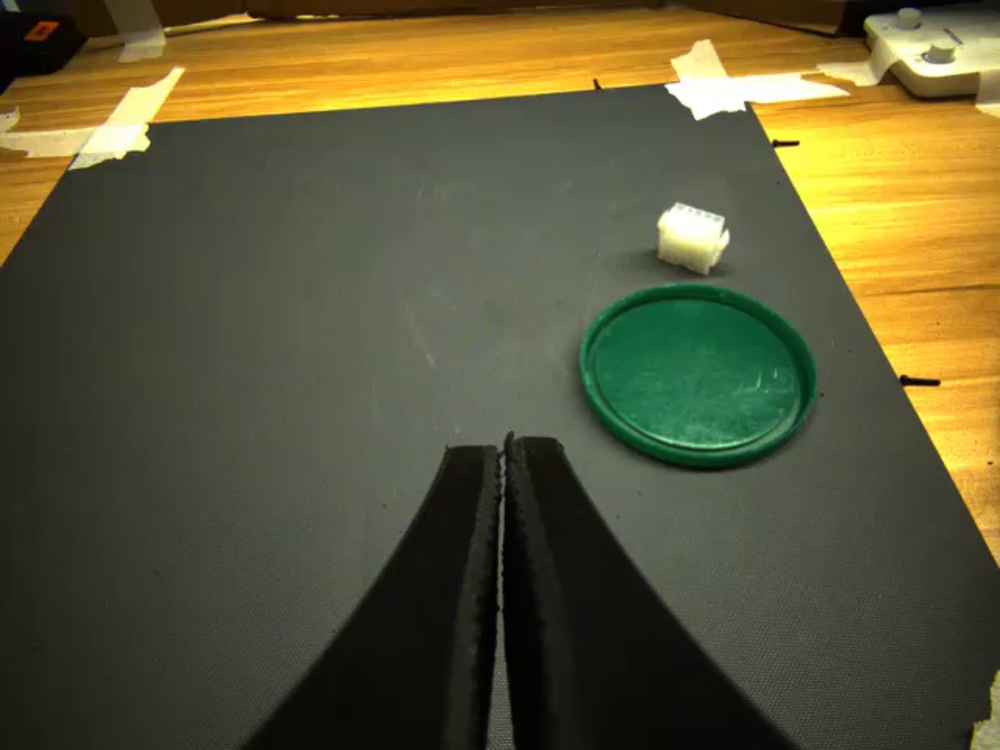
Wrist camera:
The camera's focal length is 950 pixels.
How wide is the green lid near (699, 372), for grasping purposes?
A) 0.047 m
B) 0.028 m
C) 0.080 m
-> C) 0.080 m
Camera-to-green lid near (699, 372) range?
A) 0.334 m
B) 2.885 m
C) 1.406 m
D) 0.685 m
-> A) 0.334 m
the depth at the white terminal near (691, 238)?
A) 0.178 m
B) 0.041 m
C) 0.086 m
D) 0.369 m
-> D) 0.369 m
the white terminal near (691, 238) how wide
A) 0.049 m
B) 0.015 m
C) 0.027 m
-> C) 0.027 m
